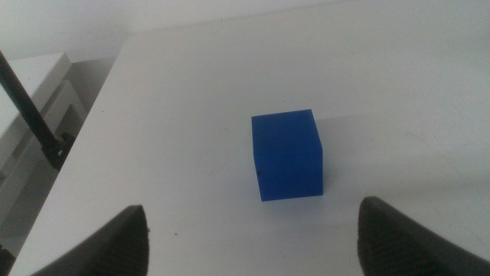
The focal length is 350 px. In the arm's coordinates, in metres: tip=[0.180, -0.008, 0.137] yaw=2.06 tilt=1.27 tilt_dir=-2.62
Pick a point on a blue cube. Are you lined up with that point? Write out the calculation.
Blue cube: pixel (288, 152)
Spot straight below the gripper: below the image
Gap right in the image ≈ 0.020 m
Gap up in the image ≈ 0.101 m
Image right, in the arm's axes = (cos(yaw), sin(yaw)) = (cos(2.06), sin(2.06)) = (-0.470, 0.883)
Image up, in the arm's axes = (-sin(yaw), cos(yaw)) = (-0.883, -0.470)
Move = gap right * image right + gap up * image up = 0.020 * (-0.470, 0.883) + 0.101 * (-0.883, -0.470) = (-0.099, -0.030) m
Target = tip + move = (0.180, -0.008) + (-0.099, -0.030) = (0.081, -0.038) m
Length of the move = sqrt((-0.099)^2 + (-0.030)^2) = 0.103 m
Lined up (within 0.02 m)? 0.103 >= 0.02, so no
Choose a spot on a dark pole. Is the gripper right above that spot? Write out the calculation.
Dark pole: pixel (57, 148)
Spot straight below the gripper: below the image
Gap right in the image ≈ -0.260 m
Gap up in the image ≈ 0.267 m
Image right, in the arm's axes = (cos(yaw), sin(yaw)) = (cos(2.06), sin(2.06)) = (-0.470, 0.883)
Image up, in the arm's axes = (-sin(yaw), cos(yaw)) = (-0.883, -0.470)
Move = gap right * image right + gap up * image up = -0.260 * (-0.470, 0.883) + 0.267 * (-0.883, -0.470) = (-0.114, -0.355) m
Target = tip + move = (0.180, -0.008) + (-0.114, -0.355) = (0.066, -0.363) m
Length of the move = sqrt((-0.114)^2 + (-0.355)^2) = 0.373 m
Lined up (within 0.02 m)? 0.373 >= 0.02, so no
